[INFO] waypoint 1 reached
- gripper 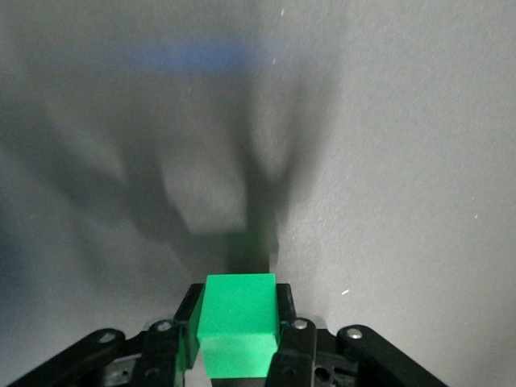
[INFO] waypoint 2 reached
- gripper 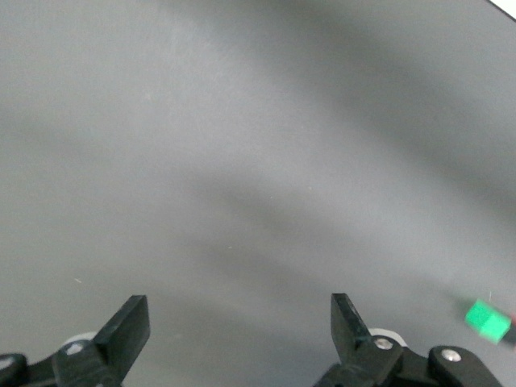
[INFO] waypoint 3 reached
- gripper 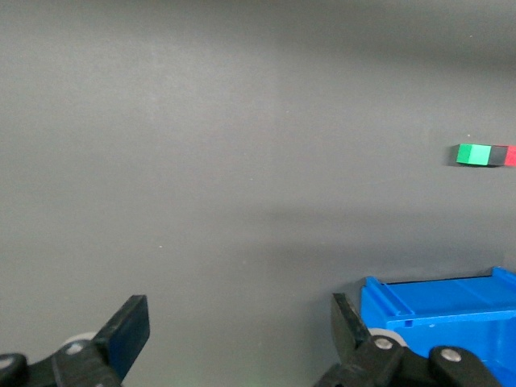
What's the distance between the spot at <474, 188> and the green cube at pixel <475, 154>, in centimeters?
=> 7.6
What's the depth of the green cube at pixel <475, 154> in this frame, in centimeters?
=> 56.9
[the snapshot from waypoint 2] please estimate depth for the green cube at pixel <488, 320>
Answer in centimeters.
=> 47.0
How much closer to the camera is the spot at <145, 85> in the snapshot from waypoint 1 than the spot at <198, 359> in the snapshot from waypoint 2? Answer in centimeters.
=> 35.0
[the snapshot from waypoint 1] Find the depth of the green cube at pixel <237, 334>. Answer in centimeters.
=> 12.7
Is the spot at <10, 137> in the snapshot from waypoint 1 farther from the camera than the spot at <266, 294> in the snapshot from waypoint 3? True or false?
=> false
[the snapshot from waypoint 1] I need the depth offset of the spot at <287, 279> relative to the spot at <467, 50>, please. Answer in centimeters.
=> 6.1
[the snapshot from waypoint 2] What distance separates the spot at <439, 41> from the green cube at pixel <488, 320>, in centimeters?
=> 40.8
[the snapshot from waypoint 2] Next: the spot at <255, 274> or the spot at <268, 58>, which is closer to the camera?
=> spot at <268, 58>
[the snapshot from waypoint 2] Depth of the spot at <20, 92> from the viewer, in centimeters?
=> 35.8
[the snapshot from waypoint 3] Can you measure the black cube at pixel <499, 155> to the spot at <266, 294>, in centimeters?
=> 51.5
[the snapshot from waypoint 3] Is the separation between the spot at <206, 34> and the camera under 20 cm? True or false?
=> false
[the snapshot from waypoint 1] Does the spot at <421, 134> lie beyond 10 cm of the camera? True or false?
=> true
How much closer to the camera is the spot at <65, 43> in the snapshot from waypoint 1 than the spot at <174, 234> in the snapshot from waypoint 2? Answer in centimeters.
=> 30.7
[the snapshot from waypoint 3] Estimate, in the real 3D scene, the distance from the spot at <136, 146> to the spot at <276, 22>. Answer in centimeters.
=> 31.9
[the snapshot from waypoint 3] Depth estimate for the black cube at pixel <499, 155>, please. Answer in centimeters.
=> 57.9
